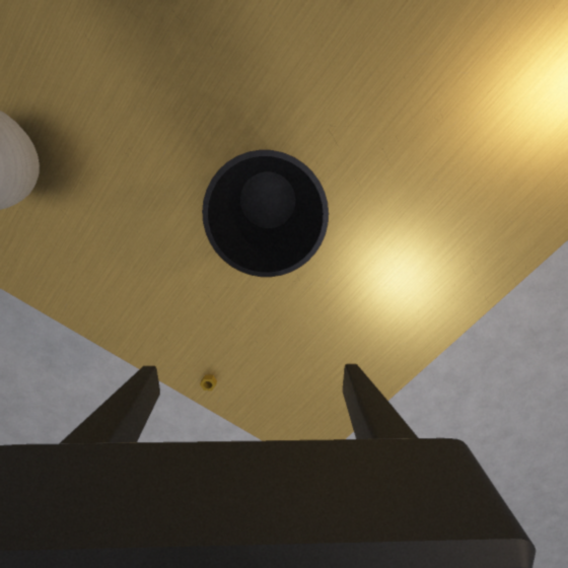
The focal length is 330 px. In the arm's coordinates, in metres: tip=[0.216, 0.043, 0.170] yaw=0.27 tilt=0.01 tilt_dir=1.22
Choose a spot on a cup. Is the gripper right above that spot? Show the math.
Cup: pixel (265, 213)
Going straight down, the gripper lands at: (262, 272)
Error right in the picture ≈ 0.003 m
Error up in the picture ≈ 0.049 m
Picture right, in the arm's axes = (cos(yaw), sin(yaw)) = (cos(0.27), sin(0.27)) = (0.964, 0.267)
Picture up, in the arm's axes = (-sin(yaw), cos(yaw)) = (-0.267, 0.964)
Move = error right · picture right + error up · picture up = 0.003 · (0.964, 0.267) + 0.049 · (-0.267, 0.964) = (-0.010, 0.048) m
New position = tip + move = (0.216, 0.043) + (-0.010, 0.048) = (0.206, 0.091) m
Distance to move = √((-0.010)² + 0.048²) = 0.049 m
Lined up (within 0.02 m)? 0.049 ≥ 0.02, so no
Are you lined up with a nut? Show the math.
Nut: pixel (207, 385)
Going straight down, the gripper lands at: (262, 272)
Error right in the picture ≈ -0.052 m
Error up in the picture ≈ -0.110 m
Picture right, in the arm's axes = (cos(yaw), sin(yaw)) = (cos(0.27), sin(0.27)) = (0.964, 0.267)
Picture up, in the arm's axes = (-sin(yaw), cos(yaw)) = (-0.267, 0.964)
Move = error right · picture right + error up · picture up = -0.052 · (0.964, 0.267) + (-0.110) · (-0.267, 0.964) = (-0.021, -0.120) m
New position = tip + move = (0.216, 0.043) + (-0.021, -0.120) = (0.195, -0.077) m
Distance to move = √((-0.021)² + (-0.120)²) = 0.122 m
Lined up (within 0.02 m)? 0.122 ≥ 0.02, so no
